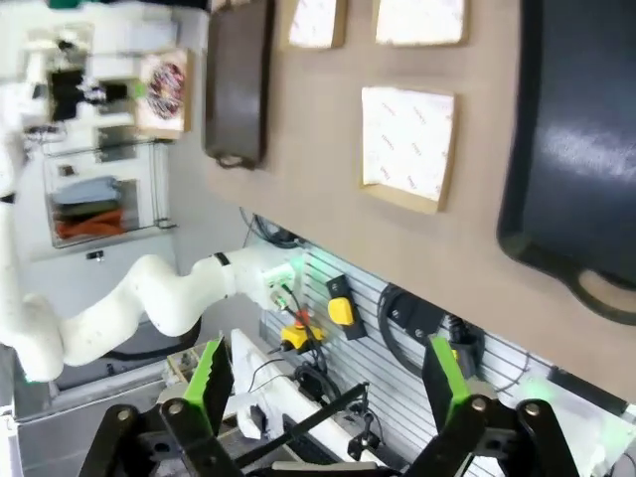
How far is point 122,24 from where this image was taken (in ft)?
9.613

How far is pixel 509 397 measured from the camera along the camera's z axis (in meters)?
0.514

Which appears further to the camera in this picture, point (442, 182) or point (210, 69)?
point (210, 69)

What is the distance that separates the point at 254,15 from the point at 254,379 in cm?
104.7

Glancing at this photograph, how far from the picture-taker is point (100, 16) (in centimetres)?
274.1

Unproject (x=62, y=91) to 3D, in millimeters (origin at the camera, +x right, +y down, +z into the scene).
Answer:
(-401, -238, 415)

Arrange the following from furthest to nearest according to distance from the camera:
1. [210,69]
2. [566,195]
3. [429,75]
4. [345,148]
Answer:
[210,69] → [345,148] → [429,75] → [566,195]

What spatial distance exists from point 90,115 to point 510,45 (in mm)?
4107

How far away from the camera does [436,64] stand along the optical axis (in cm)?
37.7

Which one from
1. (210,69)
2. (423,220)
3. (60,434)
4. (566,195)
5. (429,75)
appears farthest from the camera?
(60,434)

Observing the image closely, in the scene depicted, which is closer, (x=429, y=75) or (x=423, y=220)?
(x=429, y=75)

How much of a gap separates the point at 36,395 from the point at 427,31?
490.0cm

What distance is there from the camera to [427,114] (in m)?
0.399

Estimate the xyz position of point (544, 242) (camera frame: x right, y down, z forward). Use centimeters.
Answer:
(22.9, -0.4, 32.6)

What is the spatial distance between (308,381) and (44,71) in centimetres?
92.9

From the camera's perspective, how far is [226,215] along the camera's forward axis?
2.806 meters

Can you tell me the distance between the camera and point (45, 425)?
9.689 feet

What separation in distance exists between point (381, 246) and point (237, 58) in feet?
1.752

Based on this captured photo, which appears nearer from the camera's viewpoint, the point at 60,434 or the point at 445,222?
the point at 445,222

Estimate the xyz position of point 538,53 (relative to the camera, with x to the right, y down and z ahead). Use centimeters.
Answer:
(21.3, -19.2, 27.6)

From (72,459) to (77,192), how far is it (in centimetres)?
294.0

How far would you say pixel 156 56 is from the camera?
1.597 feet

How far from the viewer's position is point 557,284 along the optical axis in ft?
1.064
